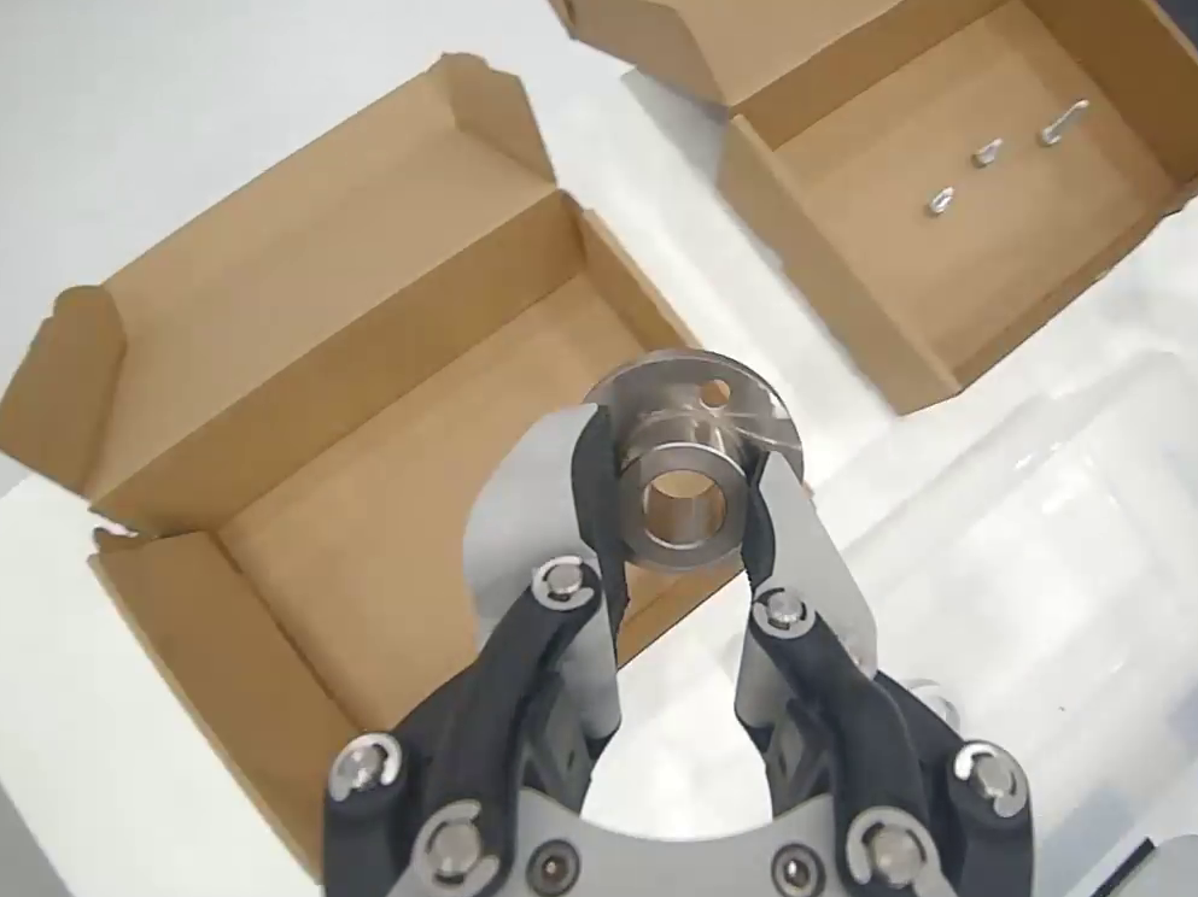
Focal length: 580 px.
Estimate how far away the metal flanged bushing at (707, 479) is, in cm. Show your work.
Physical size: about 5.0 cm
Opposite edges: (676, 351), (727, 557)
Size in pixels = sqrt((727 - 676)^2 + (557 - 351)^2) = 212 px
Depth = focal length * physical size / size in pixels = 580 * 5.0 / 212 = 13.7 cm
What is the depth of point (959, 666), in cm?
37.8
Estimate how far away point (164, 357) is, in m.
0.364
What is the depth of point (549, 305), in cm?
37.9
